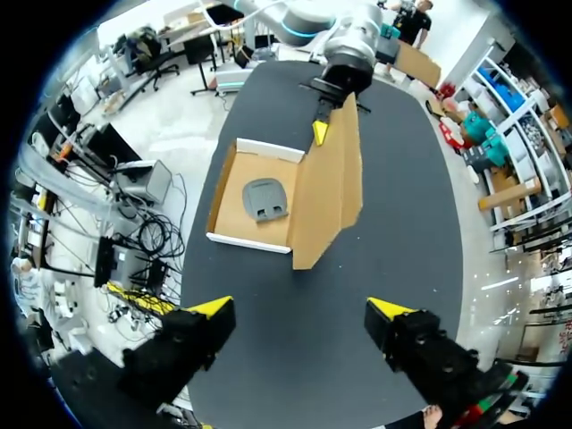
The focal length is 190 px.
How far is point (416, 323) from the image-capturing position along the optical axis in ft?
0.198

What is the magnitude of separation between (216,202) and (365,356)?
42.8cm

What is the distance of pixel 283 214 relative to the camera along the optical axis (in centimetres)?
34.3

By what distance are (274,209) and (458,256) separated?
51.1 centimetres

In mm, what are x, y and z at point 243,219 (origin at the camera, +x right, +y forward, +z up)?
(-106, 346, 19)

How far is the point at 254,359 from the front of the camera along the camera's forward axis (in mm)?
283

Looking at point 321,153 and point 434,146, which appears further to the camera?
point 434,146

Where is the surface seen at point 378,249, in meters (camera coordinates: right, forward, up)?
(0.164, 0.362, -0.042)

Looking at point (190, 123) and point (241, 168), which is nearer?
point (241, 168)

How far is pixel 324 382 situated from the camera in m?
0.282

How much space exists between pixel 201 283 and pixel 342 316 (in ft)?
0.898

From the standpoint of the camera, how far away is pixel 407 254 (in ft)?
1.208

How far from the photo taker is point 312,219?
25.4cm

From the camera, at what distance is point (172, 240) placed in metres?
0.928

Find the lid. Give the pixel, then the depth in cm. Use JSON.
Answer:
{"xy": [331, 188], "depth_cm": 21.0}

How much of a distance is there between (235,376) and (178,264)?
34.00 inches

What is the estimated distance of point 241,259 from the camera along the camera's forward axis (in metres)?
0.328

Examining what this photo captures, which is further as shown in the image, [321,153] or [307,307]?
[307,307]
